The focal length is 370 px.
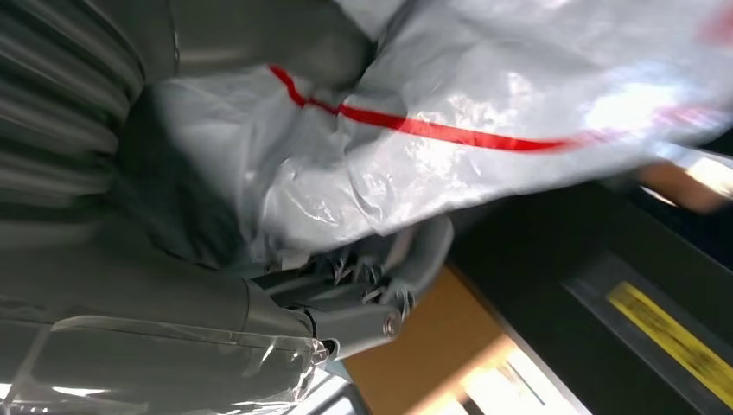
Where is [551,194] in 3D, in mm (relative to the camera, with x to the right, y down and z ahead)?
(153, -14, 305)

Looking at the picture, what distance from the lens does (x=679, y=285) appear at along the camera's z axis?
24.9 cm

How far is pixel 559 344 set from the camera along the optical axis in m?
0.260

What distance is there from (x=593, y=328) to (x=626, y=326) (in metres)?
0.020

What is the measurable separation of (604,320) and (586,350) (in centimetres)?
2.5

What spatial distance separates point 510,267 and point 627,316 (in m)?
0.082

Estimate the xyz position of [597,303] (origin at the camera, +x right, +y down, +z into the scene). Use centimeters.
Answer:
(16.5, 6.4, 26.2)

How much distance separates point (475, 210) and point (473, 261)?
0.045 metres

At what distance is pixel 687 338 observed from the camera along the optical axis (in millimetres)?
236

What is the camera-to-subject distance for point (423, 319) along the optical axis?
34.7cm

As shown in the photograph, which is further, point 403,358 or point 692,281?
point 403,358

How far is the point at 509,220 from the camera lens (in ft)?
1.014

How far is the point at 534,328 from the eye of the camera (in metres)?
0.271

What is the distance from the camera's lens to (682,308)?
0.243 metres

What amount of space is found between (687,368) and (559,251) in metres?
0.101

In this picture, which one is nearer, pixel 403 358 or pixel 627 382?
pixel 627 382

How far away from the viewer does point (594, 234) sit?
281 millimetres

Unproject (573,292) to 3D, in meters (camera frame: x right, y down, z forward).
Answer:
(0.152, 0.059, 0.270)

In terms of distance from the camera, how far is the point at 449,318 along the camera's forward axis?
34.0 cm

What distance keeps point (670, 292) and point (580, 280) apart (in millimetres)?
53
